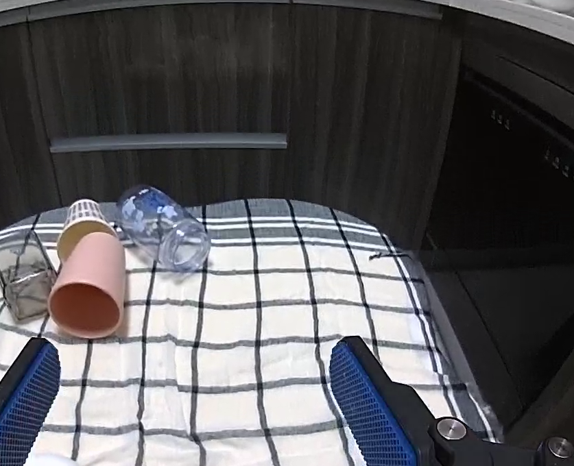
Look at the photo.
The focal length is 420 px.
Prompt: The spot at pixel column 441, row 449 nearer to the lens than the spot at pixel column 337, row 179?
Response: yes

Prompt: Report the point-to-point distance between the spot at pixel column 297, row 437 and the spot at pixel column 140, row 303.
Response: 223 mm

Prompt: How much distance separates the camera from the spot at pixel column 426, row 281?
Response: 1144 mm

